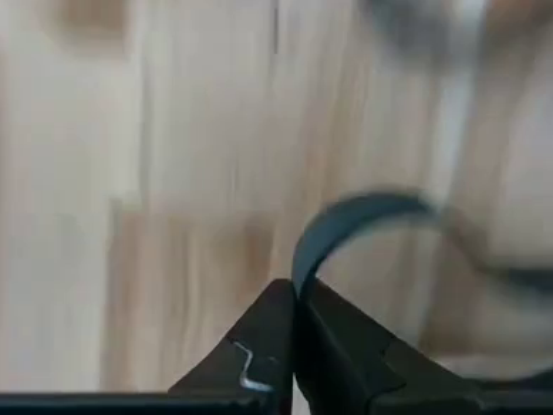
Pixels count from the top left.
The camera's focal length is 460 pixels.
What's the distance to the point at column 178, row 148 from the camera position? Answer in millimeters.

128 mm

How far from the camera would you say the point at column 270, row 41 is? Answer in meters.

0.124 m

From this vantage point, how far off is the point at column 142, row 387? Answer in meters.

0.135 m

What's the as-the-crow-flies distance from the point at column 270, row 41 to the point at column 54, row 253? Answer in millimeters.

86 mm

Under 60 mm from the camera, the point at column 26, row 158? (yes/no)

no

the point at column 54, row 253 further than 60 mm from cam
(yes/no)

yes

